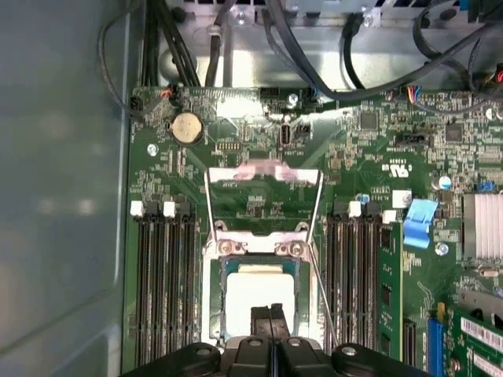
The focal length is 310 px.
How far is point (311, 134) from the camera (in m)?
0.211
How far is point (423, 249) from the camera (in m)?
0.206
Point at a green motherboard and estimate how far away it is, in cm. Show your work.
Location: (194, 172)
Edge pixels: (126, 229), (493, 233)
Apparent span = sqrt((493 - 126)^2 + (233 - 229)^2) = 367 px
Real span ≈ 23.6 cm
Depth = focal length * real span / apparent span = 310 * 23.6 / 367 = 19.9 cm
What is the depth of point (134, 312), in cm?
20.4
